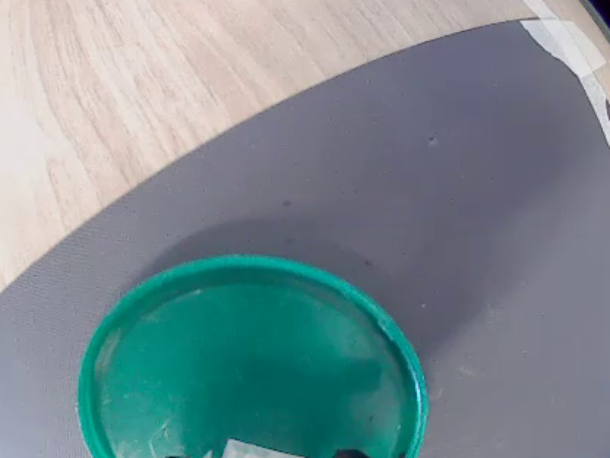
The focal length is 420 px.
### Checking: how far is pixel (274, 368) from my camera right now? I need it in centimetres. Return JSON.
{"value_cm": 8.9}

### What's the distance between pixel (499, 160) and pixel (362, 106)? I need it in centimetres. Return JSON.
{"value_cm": 4.2}

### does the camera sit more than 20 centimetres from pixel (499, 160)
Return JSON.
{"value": false}

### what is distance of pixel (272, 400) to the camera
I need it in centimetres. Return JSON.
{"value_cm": 8.9}

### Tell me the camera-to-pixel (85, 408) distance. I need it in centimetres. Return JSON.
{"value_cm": 7.9}

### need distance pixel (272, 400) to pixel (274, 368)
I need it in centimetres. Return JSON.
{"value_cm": 0.8}

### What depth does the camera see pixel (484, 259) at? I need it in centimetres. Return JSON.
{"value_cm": 9.8}

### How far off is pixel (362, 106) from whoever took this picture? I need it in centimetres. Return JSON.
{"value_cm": 9.6}

